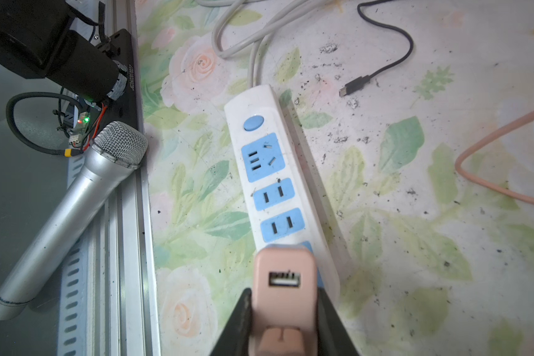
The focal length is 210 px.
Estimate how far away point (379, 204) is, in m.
0.171
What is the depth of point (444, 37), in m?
0.192
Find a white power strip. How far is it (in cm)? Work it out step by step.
Location: (282, 214)
Edges: (248, 211), (308, 190)
Size in pixels = √((308 − 248)² + (211 − 190)²) = 64 px
Real size ≈ 5.1 cm
Distance = focal length × real size ÷ size in pixels = 210 × 5.1 ÷ 64 = 16.7 cm
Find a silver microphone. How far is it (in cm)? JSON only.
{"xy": [114, 153], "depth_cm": 21.9}
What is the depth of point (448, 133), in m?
0.170
